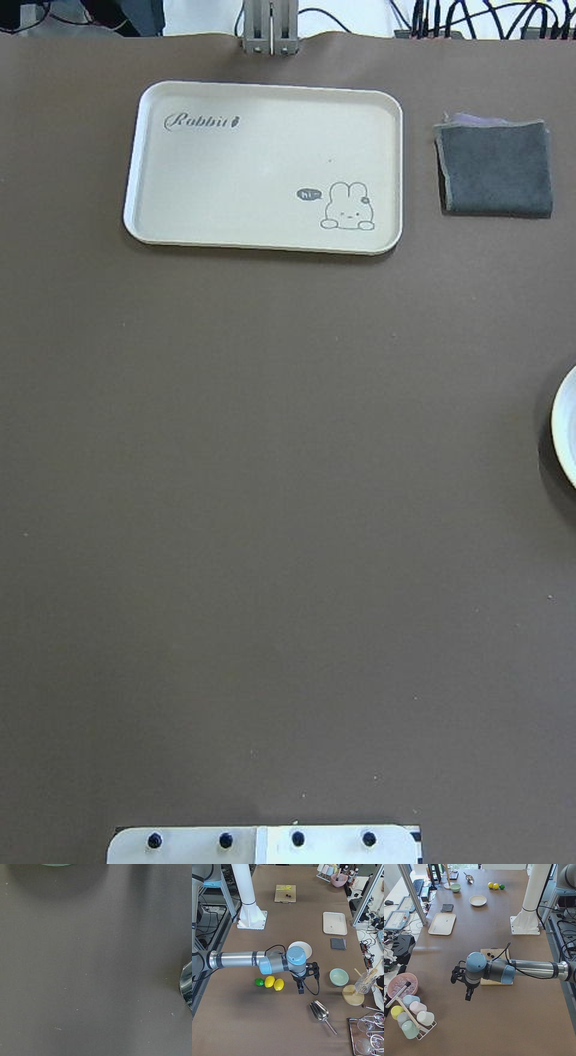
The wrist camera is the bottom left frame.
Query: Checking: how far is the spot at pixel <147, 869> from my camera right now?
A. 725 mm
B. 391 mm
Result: B
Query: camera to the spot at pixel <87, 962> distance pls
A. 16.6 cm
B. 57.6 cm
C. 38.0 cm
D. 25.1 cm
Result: C
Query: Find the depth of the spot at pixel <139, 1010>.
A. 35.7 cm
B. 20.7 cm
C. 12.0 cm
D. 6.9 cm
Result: A
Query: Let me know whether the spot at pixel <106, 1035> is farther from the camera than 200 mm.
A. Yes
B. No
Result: A
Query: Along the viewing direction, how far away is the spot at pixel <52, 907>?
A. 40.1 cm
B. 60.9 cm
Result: A
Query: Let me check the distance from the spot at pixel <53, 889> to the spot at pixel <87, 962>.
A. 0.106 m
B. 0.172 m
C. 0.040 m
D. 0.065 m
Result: A
